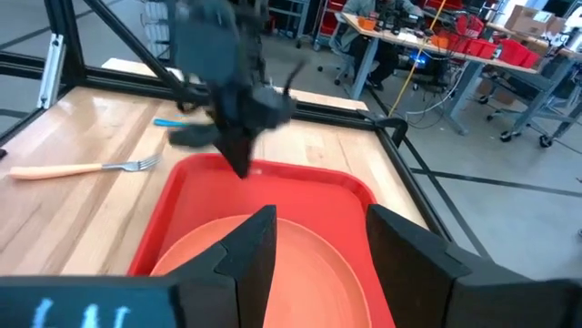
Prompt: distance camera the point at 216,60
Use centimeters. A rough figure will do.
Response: I'd estimate 28 centimeters.

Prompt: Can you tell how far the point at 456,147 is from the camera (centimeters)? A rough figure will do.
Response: Roughly 292 centimeters.

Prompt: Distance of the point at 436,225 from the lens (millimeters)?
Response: Somewhere near 511 millimeters.

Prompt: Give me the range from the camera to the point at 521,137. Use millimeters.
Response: It's roughly 3484 millimeters from the lens.

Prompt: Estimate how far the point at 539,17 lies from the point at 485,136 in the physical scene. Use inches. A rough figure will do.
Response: I'd say 50 inches.

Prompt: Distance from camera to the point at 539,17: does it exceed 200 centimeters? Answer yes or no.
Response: Yes.

